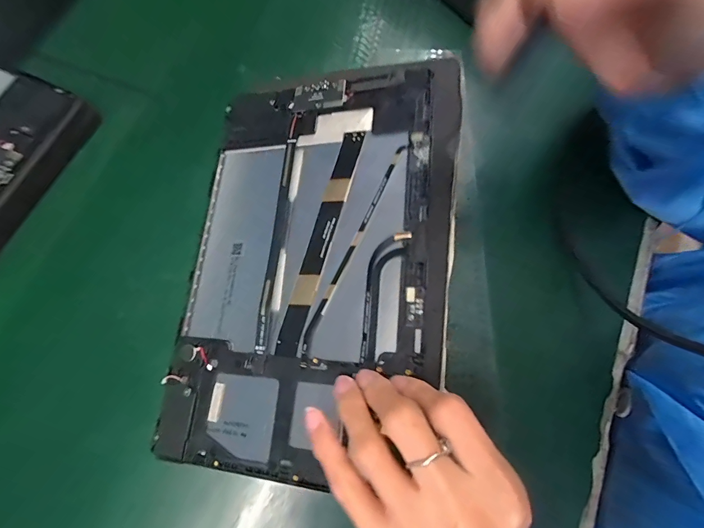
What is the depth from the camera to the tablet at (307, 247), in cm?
22.2
